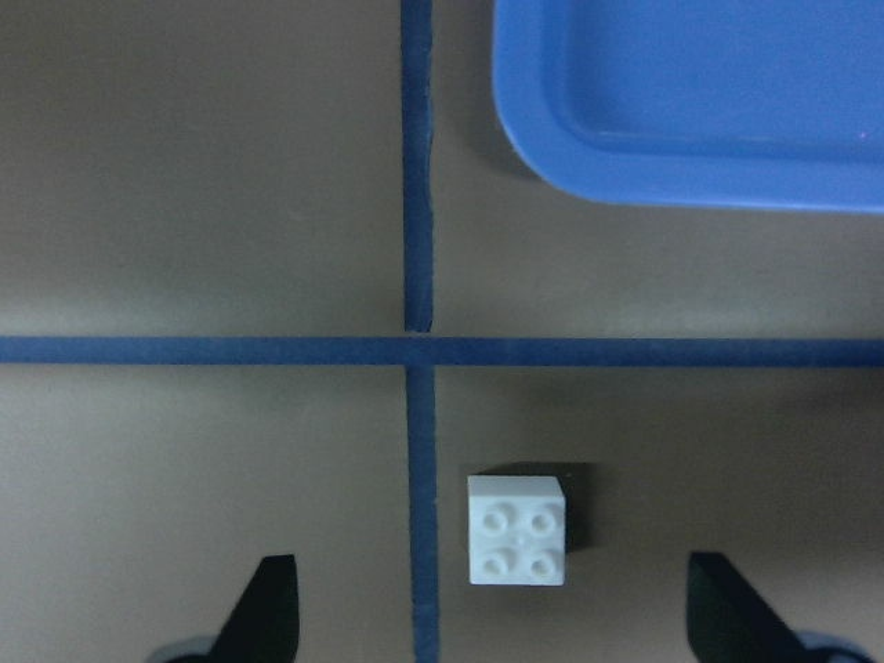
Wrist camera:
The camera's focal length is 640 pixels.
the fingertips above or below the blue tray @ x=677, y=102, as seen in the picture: below
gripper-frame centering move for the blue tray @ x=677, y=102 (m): right: 0.063, then up: 0.127
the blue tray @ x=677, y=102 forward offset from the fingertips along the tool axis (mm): 64
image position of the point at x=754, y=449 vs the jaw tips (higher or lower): higher
